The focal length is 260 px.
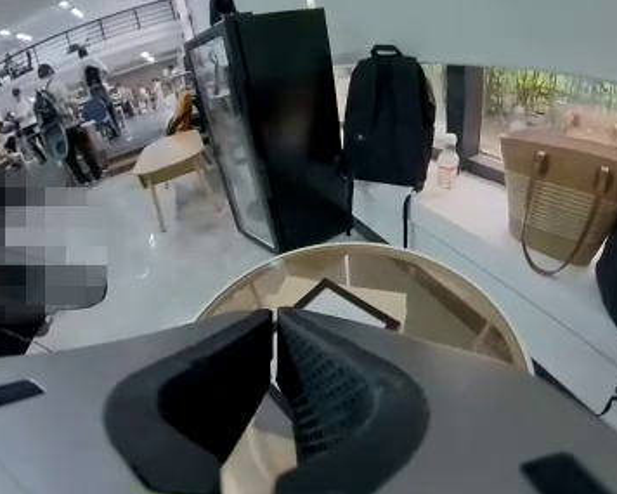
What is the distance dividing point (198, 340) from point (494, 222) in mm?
876

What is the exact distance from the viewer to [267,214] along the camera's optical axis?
1167mm

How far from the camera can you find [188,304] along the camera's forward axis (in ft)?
3.983

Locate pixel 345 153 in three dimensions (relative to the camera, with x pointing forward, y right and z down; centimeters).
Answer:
(101.8, 15.9, -37.4)

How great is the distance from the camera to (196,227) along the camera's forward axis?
5.615ft

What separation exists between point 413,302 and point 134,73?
4.705m

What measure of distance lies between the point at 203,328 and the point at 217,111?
3.748 feet

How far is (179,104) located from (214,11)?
1.703 metres

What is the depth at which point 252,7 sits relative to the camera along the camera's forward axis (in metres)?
1.641

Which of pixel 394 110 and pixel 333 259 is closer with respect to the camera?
pixel 333 259

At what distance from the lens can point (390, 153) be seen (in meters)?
0.902

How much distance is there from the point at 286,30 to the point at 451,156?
745mm

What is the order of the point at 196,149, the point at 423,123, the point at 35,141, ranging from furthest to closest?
the point at 35,141 > the point at 196,149 > the point at 423,123

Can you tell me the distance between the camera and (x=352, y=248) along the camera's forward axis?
0.654 meters

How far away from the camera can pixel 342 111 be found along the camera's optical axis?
110.5 centimetres

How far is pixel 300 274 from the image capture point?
64.0 centimetres

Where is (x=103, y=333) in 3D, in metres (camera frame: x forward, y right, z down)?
(1.127, -1.019, 0.504)

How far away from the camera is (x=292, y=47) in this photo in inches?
31.11

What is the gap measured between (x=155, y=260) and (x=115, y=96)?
11.544 feet

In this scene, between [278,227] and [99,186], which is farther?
[99,186]

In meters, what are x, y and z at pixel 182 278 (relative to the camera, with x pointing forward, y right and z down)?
(1.353, -0.674, 0.192)

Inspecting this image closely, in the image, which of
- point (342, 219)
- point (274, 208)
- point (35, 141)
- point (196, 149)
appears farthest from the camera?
point (35, 141)

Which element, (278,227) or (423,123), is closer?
(423,123)
